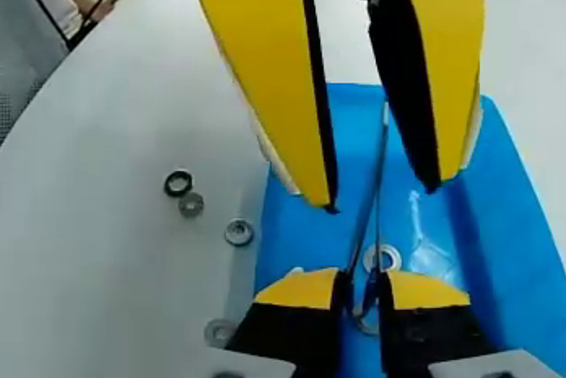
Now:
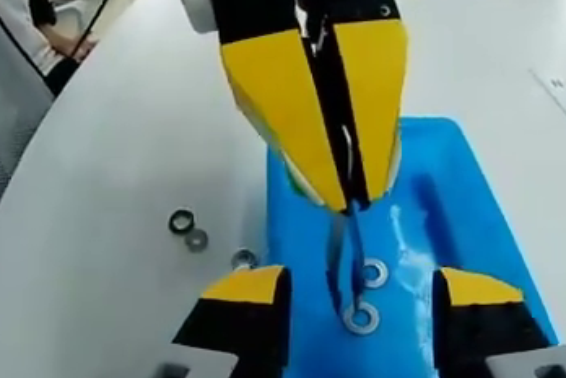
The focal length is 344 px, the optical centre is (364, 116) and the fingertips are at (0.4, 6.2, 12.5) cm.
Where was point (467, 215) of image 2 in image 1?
[497, 205]
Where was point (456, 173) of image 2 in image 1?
[488, 158]
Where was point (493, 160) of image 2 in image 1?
[532, 149]
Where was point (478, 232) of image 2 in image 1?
[509, 223]
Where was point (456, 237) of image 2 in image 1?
[481, 227]
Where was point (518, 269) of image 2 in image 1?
[550, 266]
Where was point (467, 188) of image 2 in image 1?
[500, 175]
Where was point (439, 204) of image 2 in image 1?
[465, 190]
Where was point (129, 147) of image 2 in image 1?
[138, 104]
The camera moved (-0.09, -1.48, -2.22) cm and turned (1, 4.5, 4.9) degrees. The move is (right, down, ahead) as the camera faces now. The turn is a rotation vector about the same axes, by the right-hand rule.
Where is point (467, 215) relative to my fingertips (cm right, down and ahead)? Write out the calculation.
Same point in image 1: (497, 205)
Lens distortion: large, but it has little effect on this depth
Without the rotation = (497, 205) rotated by (-1, -4.5, -4.9) degrees = (474, 199)
Shift in y = 199 - 215 = -16 px
Pixels from centre = 199 - 116 = 83 px
Depth = (focal length × move down - pixels from centre × move ahead) / shift = (344 × (-1.48) - 83 × (-2.22)) / (-16) = (-509.12 - (-184.26)) / (-16) = -324.86 / (-16) = 20.3 cm
Right of the camera ≈ 6.5 cm
Down from the camera ≈ 6.2 cm
Offset = (right, down, depth) - fingertips = (6.5, 6.2, 20.3) - (0.4, 6.2, 12.5) = (6.1, 0.0, 7.8) cm
Between the fingers? no
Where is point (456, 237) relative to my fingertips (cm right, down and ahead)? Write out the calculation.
Same point in image 1: (481, 227)
Lens distortion: too large to triangulate
Depth ≈ 20.3 cm
Right of the camera ≈ 5.8 cm
Down from the camera ≈ 7.6 cm
Offset = (right, down, depth) - fingertips = (5.8, 7.6, 20.3) - (0.4, 6.2, 12.5) = (5.4, 1.4, 7.8) cm
Between the fingers? no
